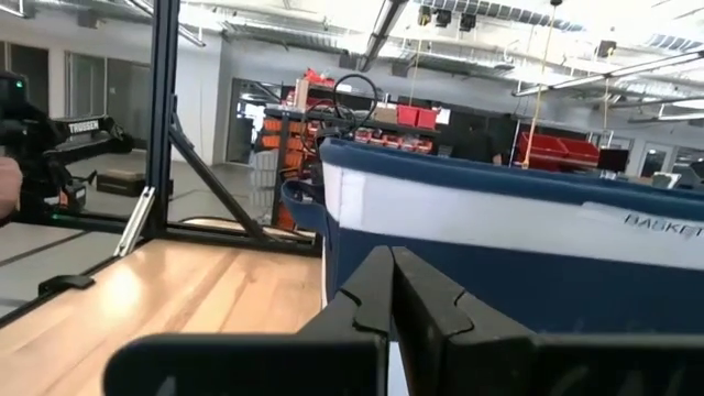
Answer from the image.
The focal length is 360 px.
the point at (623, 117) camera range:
4.608 m
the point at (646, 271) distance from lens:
0.182 m
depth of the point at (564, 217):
0.172 m
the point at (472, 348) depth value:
0.050 m
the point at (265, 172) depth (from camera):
2.572 m
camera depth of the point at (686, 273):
0.183 m
